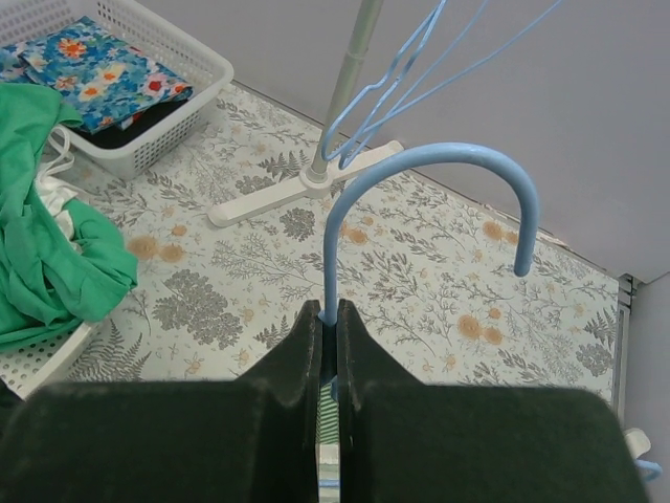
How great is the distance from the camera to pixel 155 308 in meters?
0.543

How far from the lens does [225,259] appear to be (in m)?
0.599

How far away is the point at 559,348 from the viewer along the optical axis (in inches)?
25.60

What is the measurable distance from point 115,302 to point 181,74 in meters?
0.434

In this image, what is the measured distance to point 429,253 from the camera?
0.684 metres

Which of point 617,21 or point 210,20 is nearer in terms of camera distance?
point 617,21

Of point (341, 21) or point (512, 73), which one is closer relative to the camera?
point (512, 73)

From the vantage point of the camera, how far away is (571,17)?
1.667 feet

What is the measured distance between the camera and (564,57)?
0.544 metres

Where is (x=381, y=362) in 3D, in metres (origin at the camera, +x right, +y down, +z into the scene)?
(0.010, 0.023, 0.088)

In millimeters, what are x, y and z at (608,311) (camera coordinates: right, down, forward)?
(475, 97, 708)

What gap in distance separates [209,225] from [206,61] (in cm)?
27.1

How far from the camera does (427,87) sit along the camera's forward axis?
0.659 metres

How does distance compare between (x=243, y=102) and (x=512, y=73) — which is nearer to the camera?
(x=512, y=73)

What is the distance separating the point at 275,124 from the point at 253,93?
0.090 m

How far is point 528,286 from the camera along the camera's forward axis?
2.281 ft

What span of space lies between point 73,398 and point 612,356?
0.804 meters

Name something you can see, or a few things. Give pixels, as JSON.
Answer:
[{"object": "hanger", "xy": [440, 157]}]
